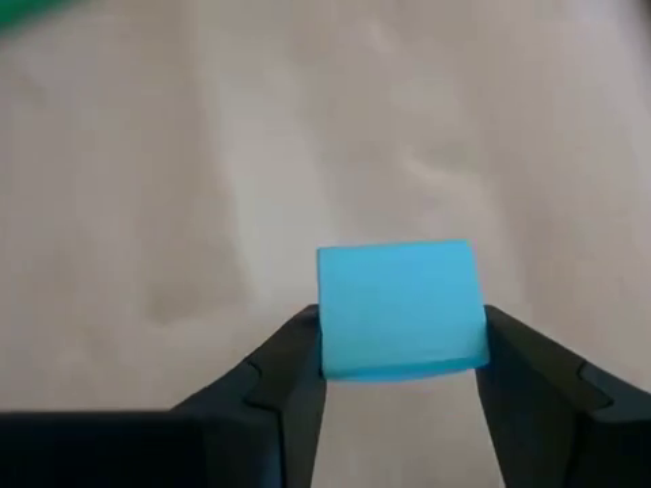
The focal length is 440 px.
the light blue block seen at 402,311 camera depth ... 9.1 centimeters
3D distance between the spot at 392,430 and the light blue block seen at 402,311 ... 14.1 centimeters
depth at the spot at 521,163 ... 24.8 centimeters
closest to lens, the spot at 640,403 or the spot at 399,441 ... the spot at 640,403
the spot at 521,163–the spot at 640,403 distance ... 21.5 centimeters
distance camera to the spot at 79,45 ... 23.7 centimeters
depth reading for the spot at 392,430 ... 20.9 centimeters
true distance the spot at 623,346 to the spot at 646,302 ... 3.1 centimeters
